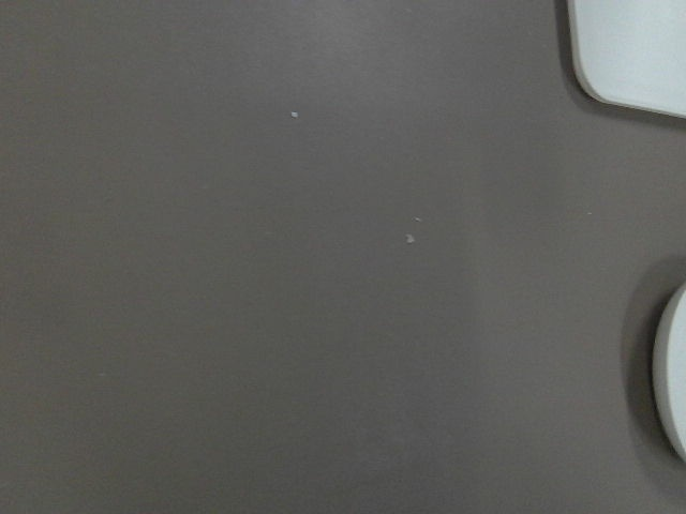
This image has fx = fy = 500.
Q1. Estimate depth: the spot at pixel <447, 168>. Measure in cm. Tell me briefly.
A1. I'd say 35.6 centimeters.

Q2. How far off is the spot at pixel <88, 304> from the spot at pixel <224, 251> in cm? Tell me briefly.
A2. 7.4 centimeters

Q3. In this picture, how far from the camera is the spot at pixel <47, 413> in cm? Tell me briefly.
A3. I'd say 24.0 centimeters.

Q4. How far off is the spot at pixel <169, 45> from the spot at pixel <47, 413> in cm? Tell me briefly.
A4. ~20.3 centimeters

